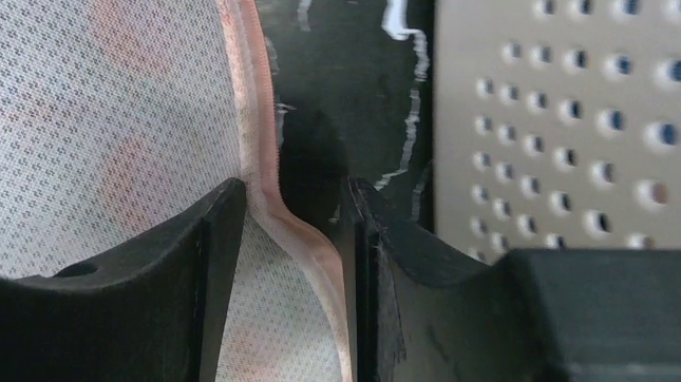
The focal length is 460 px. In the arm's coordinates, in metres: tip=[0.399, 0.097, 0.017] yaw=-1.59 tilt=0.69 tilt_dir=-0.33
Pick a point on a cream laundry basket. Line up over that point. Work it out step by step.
Cream laundry basket: at (598, 133)
Where the gripper would land: (284, 180)
Offset right in the picture ≈ 0.044 m
Offset up in the picture ≈ 0.031 m
Picture right, in the arm's axes = (cos(yaw), sin(yaw)) = (cos(-1.59), sin(-1.59)) = (-0.019, -1.000)
Picture up, in the arm's axes = (-sin(yaw), cos(yaw)) = (1.000, -0.019)
Move = offset right × picture right + offset up × picture up = 0.044 × (-0.019, -1.000) + 0.031 × (1.000, -0.019) = (0.030, -0.045) m
Target = tip + move = (0.399, 0.097) + (0.030, -0.045) = (0.429, 0.052) m
Length of the move = √(0.030² + (-0.045)²) = 0.054 m
Lined up to begin with (within 0.02 m)? 0.054 ≥ 0.02, so no
